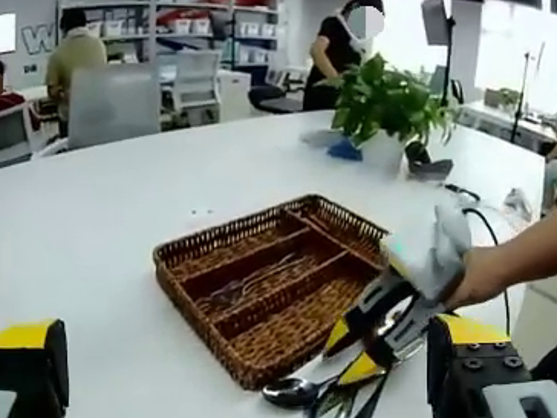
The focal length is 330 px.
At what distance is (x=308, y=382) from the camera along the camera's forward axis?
33.3 cm

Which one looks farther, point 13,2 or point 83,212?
point 13,2

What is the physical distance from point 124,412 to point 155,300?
0.594ft

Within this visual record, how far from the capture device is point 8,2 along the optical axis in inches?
98.71

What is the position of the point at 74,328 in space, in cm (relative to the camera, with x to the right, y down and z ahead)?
(-25.9, 16.3, 33.6)

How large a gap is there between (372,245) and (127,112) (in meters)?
1.28

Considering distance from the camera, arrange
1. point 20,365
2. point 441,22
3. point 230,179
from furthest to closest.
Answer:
point 441,22 > point 230,179 > point 20,365

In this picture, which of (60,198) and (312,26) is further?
(312,26)

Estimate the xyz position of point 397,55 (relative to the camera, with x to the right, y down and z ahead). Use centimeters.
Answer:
(221.3, -266.1, 501.5)

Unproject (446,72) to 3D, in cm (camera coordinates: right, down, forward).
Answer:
(121.9, -91.7, 190.0)

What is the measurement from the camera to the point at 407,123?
2.732 ft

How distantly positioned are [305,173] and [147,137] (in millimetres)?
592

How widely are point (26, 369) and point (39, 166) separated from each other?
979mm

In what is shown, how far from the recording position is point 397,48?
4.96 metres

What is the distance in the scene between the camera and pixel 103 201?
2.089ft

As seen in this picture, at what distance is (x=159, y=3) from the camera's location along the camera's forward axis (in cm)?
394.8

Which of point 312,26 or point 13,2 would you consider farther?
point 312,26

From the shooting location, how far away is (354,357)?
14.60 inches

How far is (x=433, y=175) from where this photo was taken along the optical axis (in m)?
0.88

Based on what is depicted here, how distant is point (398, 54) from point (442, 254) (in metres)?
5.86

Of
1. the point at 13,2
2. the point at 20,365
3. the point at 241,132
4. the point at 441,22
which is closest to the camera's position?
the point at 20,365

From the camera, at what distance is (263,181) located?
809 millimetres

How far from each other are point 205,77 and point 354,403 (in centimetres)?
303.2
